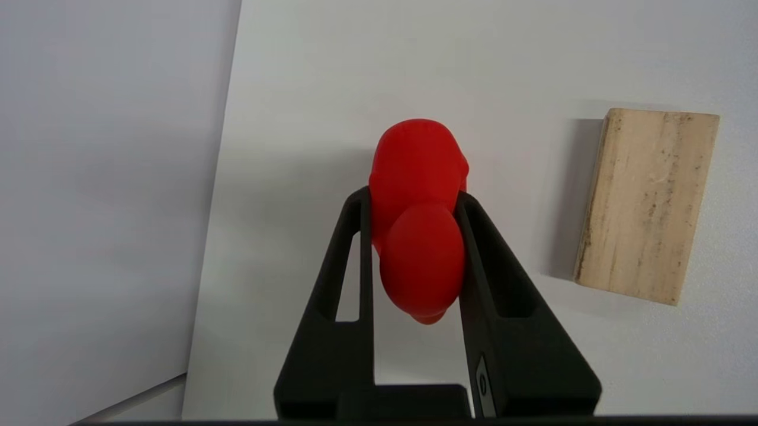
| longest side of the block | 0.061 m |
